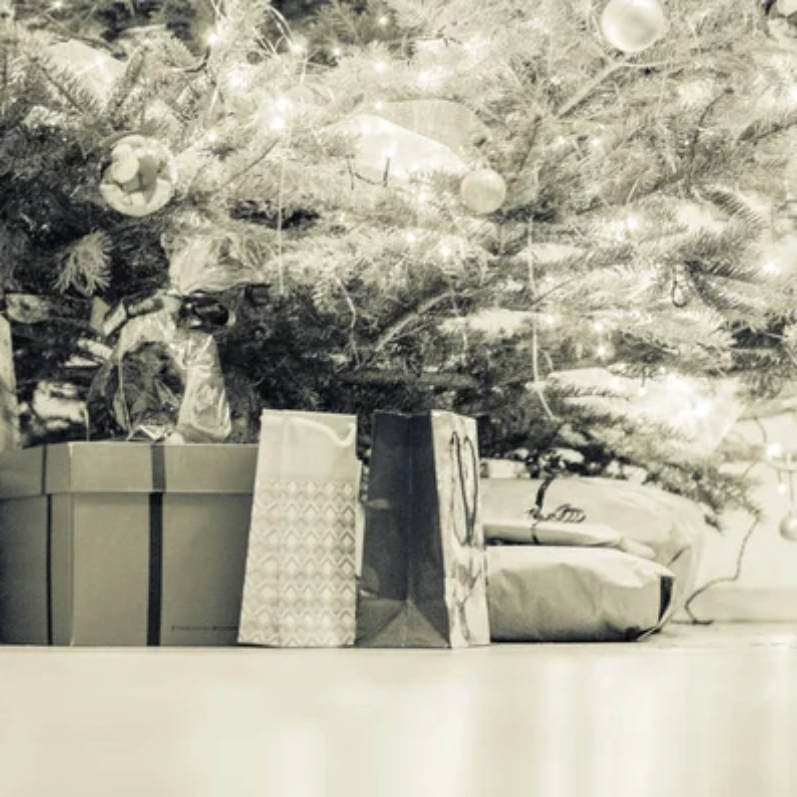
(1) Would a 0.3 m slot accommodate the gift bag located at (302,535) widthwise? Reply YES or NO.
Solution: YES.
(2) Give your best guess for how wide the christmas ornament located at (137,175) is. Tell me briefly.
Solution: About 0.08 m.
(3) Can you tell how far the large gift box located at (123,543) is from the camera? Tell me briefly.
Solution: Estimated at 2.22 m.
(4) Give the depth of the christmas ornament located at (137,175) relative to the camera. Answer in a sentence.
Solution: The camera is 2.14 m from the christmas ornament located at (137,175).
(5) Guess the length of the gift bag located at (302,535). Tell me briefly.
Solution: 0.23 m end to end.
